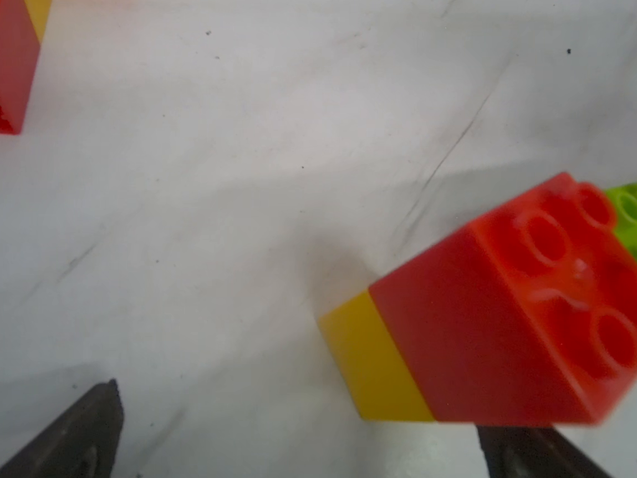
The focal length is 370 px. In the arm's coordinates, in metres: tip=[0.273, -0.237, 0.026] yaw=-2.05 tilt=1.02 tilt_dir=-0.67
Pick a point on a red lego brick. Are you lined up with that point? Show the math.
Red lego brick: pixel (528, 318)
Going straight down, the gripper lands at: (280, 408)
Offset right in the image ≈ 0.020 m
Offset up in the image ≈ 0.010 m
Image right, in the arm's axes = (cos(yaw), sin(yaw)) = (cos(-2.05), sin(-2.05)) = (-0.461, -0.887)
Image up, in the arm's axes = (-sin(yaw), cos(yaw)) = (0.887, -0.461)
Move = offset right × image right + offset up × image up = 0.020 × (-0.461, -0.887) + 0.010 × (0.887, -0.461) = (0.000, -0.022) m
Goal = tip + move = (0.273, -0.237) + (0.000, -0.022) = (0.273, -0.259) m
Length of the move = √(0.000² + (-0.022)²) = 0.022 m
Lined up (within 0.02 m)? 0.022 ≥ 0.02, so no
